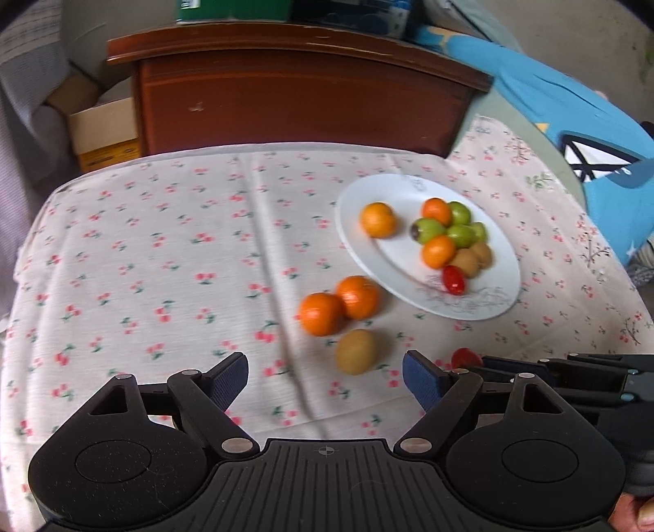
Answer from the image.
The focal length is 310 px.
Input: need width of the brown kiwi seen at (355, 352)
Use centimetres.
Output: Looks like 2.7 cm.
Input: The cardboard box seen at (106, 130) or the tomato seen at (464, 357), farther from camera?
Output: The cardboard box, by depth.
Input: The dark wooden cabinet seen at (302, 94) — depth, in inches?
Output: It's about 11.9 in away.
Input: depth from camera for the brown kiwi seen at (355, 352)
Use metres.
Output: Maybe 0.183 m.
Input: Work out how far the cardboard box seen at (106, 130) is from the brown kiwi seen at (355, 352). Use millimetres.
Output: Just about 462 mm.
